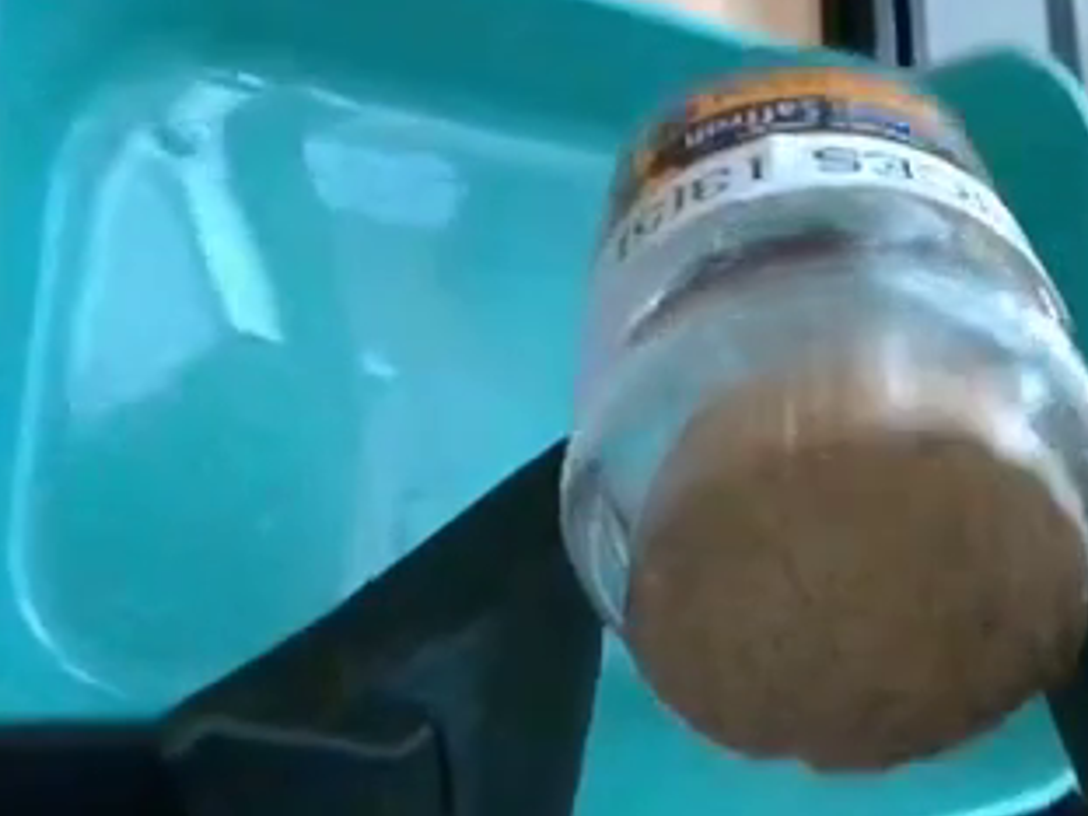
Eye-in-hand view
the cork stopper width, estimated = 3 centimeters
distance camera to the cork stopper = 7 centimeters
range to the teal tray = 23 centimeters
